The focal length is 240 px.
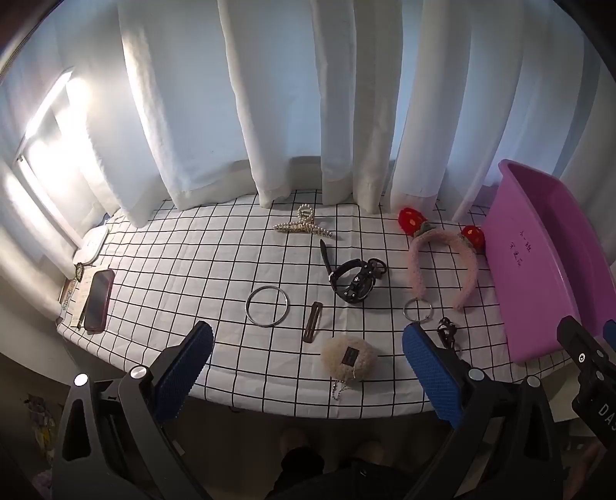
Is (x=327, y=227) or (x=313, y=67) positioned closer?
(x=313, y=67)

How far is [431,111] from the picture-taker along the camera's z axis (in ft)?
0.863

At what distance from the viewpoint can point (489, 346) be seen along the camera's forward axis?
0.295 m

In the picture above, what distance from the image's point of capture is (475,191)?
0.364 meters

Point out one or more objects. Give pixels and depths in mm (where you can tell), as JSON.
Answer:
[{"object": "key ring", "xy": [418, 309]}, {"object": "black watch", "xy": [352, 279]}, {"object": "phone", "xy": [98, 300]}, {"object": "pink strawberry headband", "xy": [443, 265], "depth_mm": 392}, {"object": "silver bangle", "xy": [266, 306]}, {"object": "brown hair clip", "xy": [312, 327], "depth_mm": 346}]

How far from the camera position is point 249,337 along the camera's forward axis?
346mm

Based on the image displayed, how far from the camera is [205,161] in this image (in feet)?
1.413

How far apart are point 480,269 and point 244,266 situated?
18.16 inches

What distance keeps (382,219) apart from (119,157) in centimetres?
59.6

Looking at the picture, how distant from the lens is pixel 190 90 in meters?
0.299

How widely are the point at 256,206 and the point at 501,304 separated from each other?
545 mm

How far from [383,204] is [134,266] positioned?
582 millimetres

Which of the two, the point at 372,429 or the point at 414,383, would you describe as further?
the point at 372,429

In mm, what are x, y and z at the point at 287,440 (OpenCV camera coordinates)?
(-83, 761, 760)

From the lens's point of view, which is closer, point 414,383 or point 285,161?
point 414,383

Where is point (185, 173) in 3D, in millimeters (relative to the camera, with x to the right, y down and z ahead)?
(-259, -177, 430)

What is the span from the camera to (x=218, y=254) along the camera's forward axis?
1.446ft

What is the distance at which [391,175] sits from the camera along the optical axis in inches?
16.40
